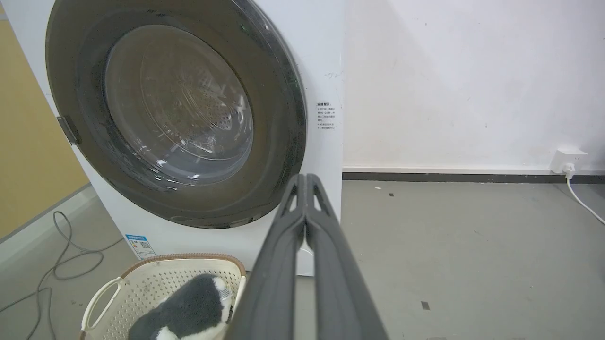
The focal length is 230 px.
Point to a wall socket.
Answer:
[567,158]

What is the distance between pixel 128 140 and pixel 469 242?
969mm

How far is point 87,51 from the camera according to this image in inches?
14.78

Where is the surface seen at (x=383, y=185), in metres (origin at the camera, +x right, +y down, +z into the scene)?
(0.355, 0.074, 1.009)

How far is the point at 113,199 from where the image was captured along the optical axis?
57.5 cm

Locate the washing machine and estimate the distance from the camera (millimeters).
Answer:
[321,71], 355 millimeters

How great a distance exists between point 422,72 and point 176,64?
74.7 cm

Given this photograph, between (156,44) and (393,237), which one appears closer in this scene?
(156,44)

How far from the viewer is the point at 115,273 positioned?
0.71 metres

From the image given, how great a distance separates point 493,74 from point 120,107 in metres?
1.07

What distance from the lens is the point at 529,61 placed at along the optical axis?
71.5cm

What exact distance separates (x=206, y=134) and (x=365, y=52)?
1.937ft

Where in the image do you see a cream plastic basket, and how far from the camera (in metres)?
(142,269), 0.545 metres

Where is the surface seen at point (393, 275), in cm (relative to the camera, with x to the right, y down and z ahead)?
(25.4, 29.8, 64.1)

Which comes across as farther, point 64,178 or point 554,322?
point 64,178

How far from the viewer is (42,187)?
87.8cm

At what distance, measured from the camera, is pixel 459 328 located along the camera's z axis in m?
0.51

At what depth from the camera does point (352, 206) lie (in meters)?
0.91

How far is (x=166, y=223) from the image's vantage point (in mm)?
591

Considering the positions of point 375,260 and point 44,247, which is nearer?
point 375,260
